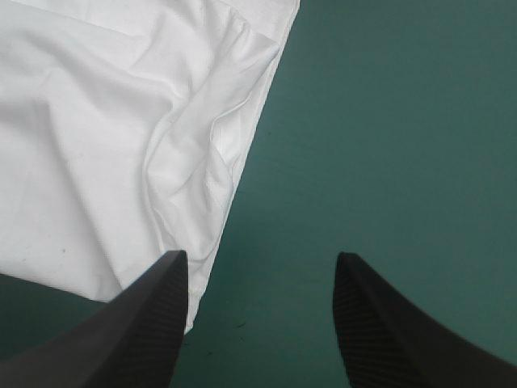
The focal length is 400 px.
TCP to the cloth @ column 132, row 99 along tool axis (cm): 22
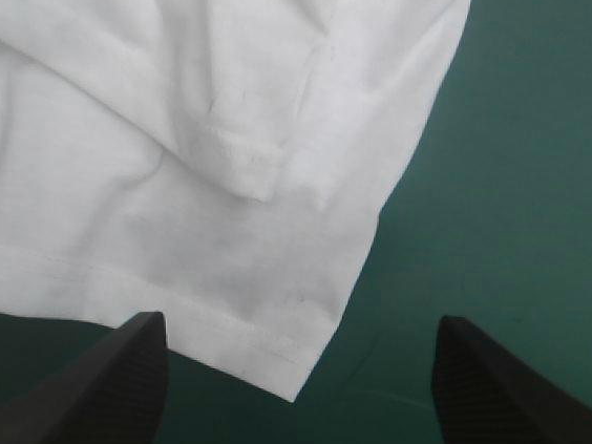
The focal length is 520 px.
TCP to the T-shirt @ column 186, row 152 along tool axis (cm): 8
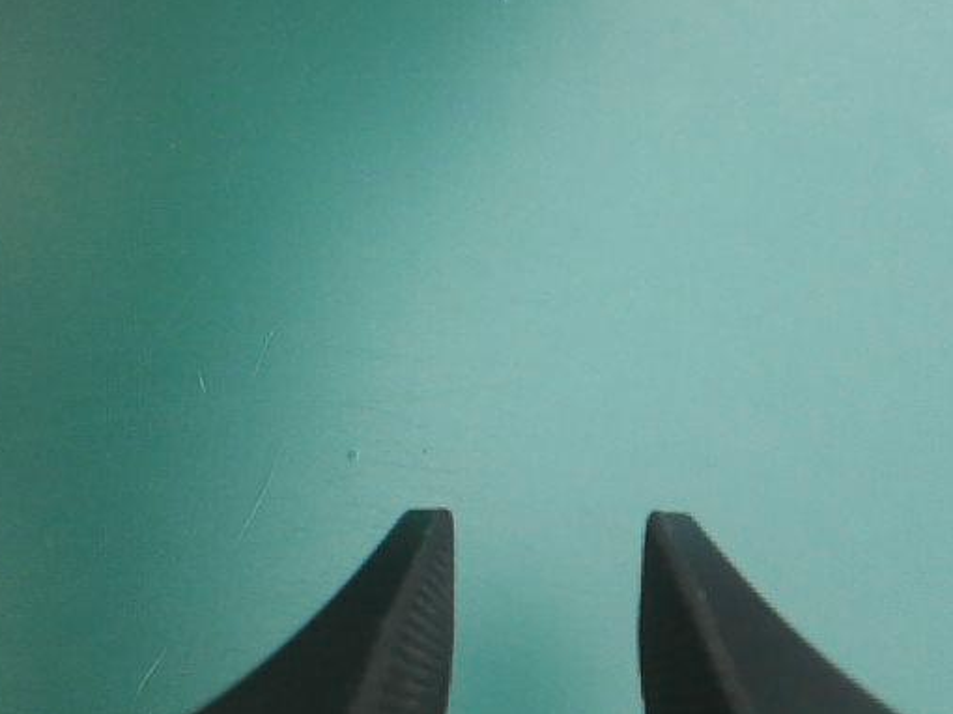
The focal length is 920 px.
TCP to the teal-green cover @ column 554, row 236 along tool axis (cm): 32
